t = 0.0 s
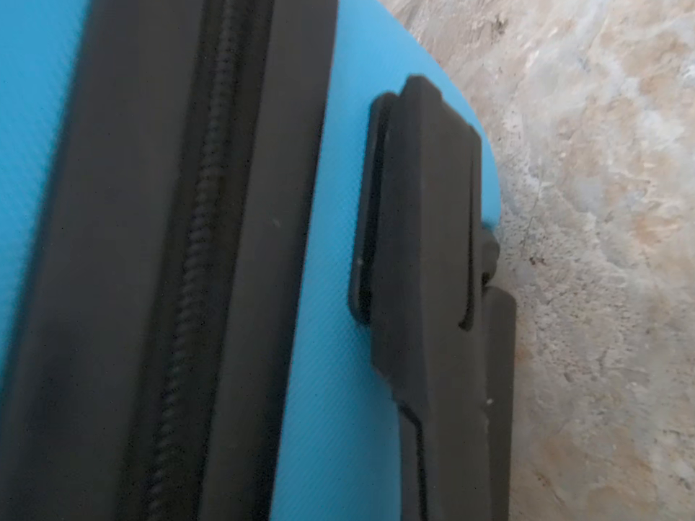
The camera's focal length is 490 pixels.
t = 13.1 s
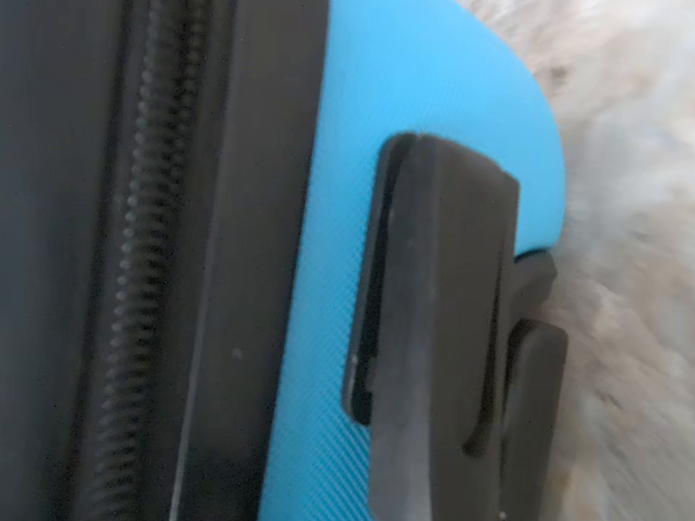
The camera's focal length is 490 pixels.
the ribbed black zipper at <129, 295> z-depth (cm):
6.6
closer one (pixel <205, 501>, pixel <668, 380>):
pixel <205, 501>
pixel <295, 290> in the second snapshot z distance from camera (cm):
7.4
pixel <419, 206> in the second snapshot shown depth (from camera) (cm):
7.1
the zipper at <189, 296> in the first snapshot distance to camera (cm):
7.4
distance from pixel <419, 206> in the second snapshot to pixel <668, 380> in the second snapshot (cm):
7.6
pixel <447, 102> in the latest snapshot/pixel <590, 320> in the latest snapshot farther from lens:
pixel <590, 320> in the latest snapshot
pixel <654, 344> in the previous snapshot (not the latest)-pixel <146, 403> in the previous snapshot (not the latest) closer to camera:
pixel <146, 403> in the previous snapshot (not the latest)
